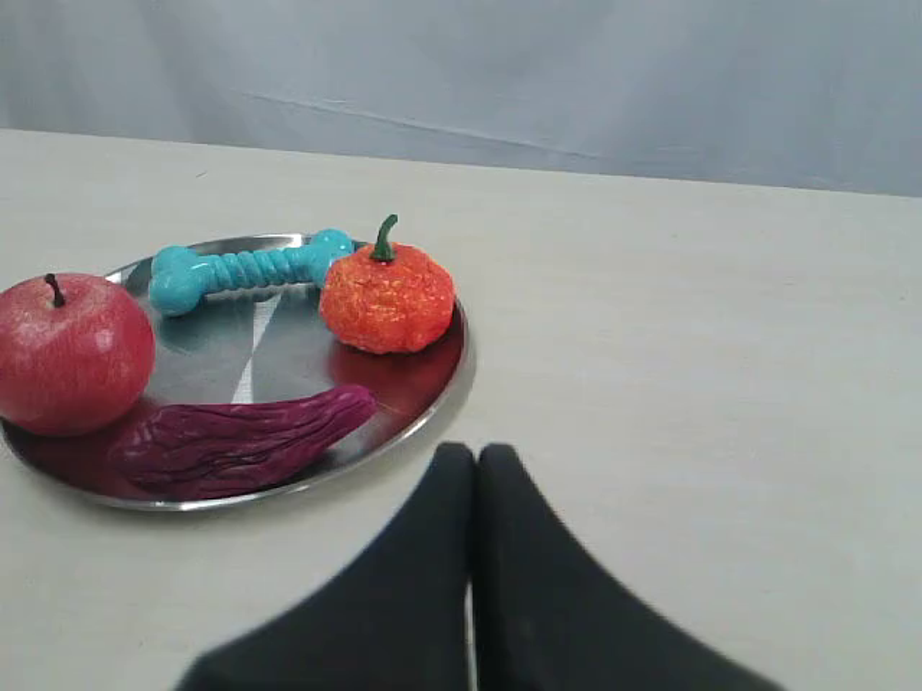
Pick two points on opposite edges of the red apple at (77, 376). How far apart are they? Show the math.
True span ≈ 8.1 cm
Edge pixels: (77, 274), (77, 434)
Apparent span = 434 - 274 = 160 px
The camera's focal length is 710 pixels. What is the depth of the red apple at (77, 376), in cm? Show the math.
Depth = focal length × true span / apparent span = 710 × 8.1 / 160 = 35.9 cm
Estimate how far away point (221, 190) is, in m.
0.644
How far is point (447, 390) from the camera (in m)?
0.396
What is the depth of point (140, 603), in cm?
29.7
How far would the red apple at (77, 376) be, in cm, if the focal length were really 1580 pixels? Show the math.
Depth = focal length × true span / apparent span = 1580 × 8.1 / 160 = 80.0 cm
